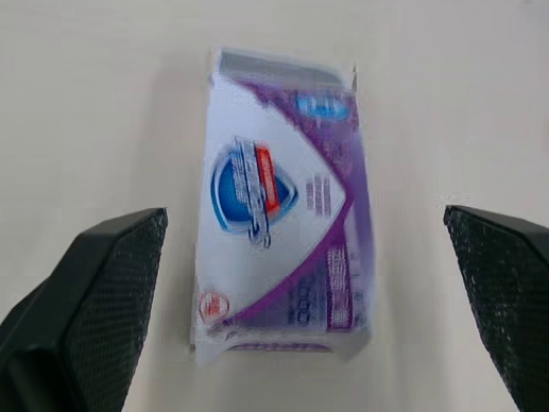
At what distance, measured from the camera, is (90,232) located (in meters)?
0.077

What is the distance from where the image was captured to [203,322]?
0.394 feet

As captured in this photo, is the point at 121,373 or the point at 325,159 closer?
the point at 121,373

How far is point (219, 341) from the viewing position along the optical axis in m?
0.125

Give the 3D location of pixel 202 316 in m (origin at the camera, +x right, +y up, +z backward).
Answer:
(-0.021, -0.032, -0.120)

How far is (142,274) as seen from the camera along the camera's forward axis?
0.282 feet

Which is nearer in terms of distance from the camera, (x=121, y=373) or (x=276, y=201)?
(x=121, y=373)

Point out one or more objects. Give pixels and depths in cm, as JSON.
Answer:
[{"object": "pack", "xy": [282, 202], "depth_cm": 13.2}]

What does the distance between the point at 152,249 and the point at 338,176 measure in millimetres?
71

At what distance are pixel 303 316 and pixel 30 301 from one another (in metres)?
0.080

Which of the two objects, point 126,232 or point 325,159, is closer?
point 126,232

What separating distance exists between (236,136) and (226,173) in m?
0.014

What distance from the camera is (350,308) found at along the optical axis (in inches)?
5.09

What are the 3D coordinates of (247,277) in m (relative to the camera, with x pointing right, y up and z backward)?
(-0.008, -0.021, -0.123)

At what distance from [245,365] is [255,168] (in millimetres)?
66

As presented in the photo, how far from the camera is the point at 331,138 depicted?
14.6 centimetres

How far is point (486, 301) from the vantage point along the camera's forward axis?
0.085m

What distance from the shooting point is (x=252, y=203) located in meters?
0.130
